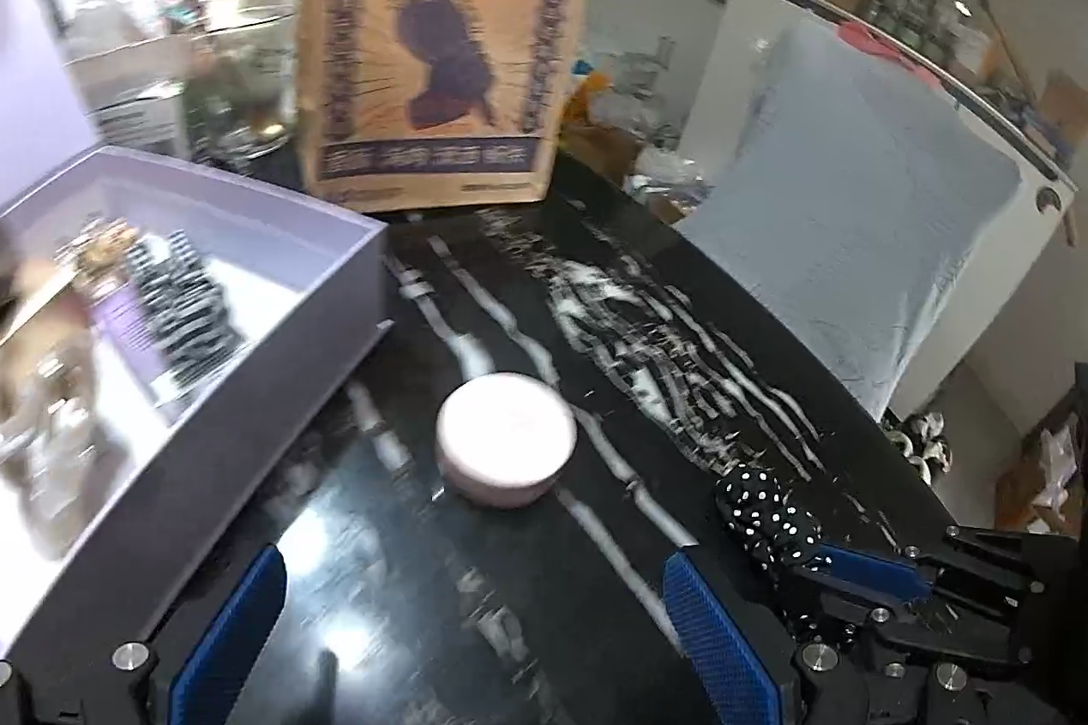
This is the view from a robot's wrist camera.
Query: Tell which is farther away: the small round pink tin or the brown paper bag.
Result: brown paper bag
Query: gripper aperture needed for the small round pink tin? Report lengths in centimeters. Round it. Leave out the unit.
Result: 5
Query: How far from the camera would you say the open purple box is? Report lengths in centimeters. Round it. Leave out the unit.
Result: 17
